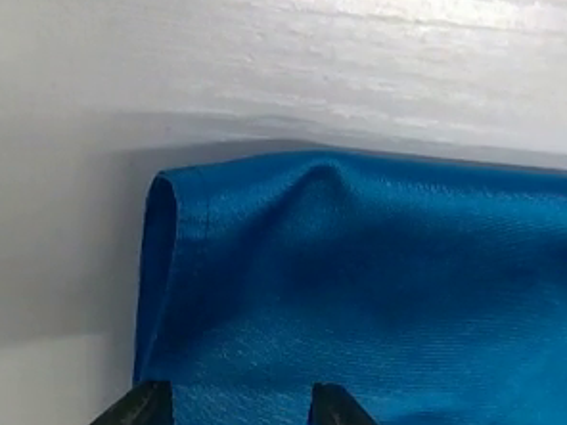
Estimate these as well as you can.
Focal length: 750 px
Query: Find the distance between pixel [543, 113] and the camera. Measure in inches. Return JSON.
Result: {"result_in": 7.0}
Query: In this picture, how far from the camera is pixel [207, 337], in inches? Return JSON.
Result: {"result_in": 6.5}
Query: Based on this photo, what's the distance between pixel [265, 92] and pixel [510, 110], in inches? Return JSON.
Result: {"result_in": 2.3}
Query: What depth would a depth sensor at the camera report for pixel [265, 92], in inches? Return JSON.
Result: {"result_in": 6.1}
